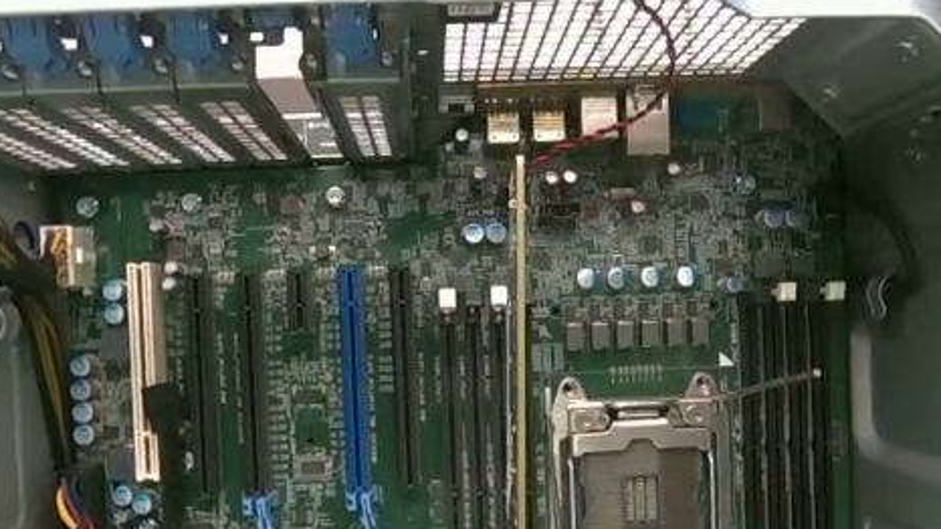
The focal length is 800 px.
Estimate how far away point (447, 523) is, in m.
0.33
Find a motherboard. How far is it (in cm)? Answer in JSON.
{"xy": [326, 309], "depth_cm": 32.7}
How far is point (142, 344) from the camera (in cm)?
31.1
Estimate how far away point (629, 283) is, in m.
0.33
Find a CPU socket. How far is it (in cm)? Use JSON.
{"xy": [641, 515], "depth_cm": 33.1}
